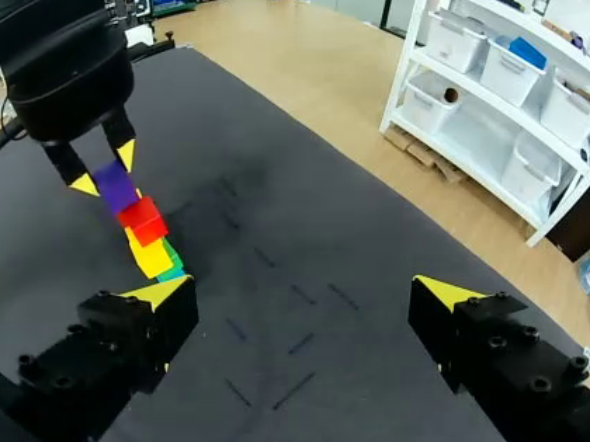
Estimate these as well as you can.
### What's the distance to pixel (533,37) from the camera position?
94.5 cm

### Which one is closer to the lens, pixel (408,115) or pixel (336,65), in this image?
pixel (408,115)

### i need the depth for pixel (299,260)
36.2 cm

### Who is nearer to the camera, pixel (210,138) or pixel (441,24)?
pixel (210,138)

